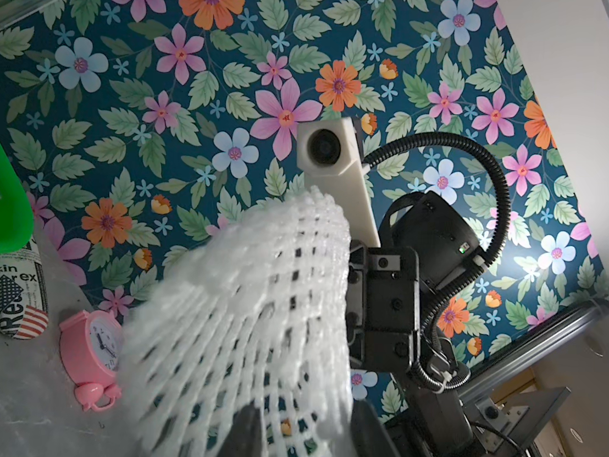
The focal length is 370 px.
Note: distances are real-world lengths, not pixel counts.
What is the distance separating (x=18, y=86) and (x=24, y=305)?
38.8 cm

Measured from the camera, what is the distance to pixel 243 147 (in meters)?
0.693

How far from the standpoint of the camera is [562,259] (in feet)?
2.624

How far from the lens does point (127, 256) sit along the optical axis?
0.710 m

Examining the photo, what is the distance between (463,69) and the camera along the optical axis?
2.325 feet

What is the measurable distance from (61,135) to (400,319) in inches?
27.44

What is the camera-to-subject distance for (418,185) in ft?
2.452

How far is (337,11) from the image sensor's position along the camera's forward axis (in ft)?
2.189

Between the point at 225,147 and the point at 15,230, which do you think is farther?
the point at 225,147

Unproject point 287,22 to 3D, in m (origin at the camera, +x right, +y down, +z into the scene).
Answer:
(-0.030, -0.355, 0.662)

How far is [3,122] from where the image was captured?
648 millimetres

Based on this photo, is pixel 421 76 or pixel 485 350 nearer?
pixel 421 76

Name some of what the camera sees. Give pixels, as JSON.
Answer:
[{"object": "black corrugated conduit", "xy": [503, 199]}]

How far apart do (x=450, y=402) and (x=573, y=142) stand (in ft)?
2.148

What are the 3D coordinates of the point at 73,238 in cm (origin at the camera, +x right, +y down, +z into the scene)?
(-42.7, 1.7, 69.6)

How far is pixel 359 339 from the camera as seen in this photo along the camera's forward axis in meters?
0.197

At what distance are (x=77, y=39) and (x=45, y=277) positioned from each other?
383 mm

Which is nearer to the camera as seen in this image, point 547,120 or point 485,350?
point 547,120
